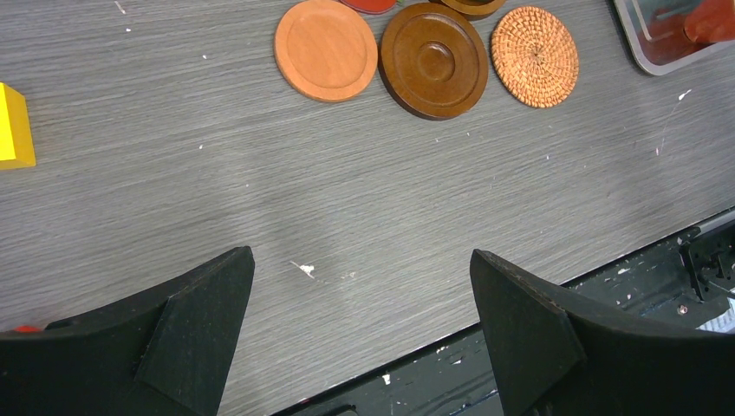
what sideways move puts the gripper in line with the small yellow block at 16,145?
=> My estimate is 22.3 centimeters to the left.
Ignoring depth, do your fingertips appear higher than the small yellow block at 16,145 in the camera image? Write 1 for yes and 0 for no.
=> 0.
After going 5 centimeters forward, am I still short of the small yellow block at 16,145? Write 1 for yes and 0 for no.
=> 1
